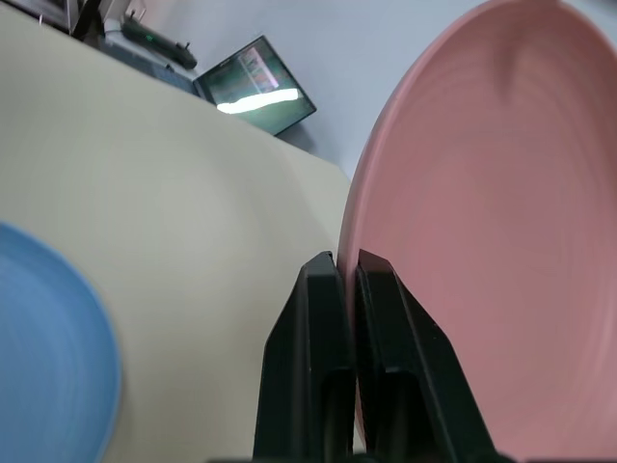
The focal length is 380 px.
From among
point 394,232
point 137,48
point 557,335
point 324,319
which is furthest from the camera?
point 137,48

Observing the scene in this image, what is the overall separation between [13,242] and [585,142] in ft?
0.99

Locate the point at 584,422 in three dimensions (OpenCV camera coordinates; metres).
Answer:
(0.120, 0.081, 0.162)

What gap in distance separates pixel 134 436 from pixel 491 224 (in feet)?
0.69

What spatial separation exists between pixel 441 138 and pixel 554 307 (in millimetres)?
100

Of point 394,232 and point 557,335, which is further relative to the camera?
point 557,335

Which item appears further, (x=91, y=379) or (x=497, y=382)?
(x=91, y=379)

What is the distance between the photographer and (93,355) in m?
0.21

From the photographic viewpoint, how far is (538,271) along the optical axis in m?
0.17

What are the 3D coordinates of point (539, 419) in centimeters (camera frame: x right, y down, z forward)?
(9.7, 7.6, 15.5)

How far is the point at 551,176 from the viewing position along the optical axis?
0.17 metres

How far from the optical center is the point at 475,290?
0.15 meters

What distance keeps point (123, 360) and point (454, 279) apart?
19.5 cm

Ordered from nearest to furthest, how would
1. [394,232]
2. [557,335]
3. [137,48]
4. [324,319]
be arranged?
[324,319] < [394,232] < [557,335] < [137,48]

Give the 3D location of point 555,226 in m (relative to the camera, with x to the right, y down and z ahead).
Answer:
(0.114, -0.003, 0.170)

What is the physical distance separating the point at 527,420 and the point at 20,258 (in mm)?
271

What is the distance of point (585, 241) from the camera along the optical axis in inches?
6.91

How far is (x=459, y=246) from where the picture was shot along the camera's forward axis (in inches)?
5.60

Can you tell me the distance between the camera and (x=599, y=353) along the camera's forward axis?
173 mm

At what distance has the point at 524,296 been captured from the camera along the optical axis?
16.2 centimetres

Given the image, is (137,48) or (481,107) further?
(137,48)

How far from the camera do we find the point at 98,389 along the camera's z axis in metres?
0.20

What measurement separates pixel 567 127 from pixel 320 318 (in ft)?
0.51
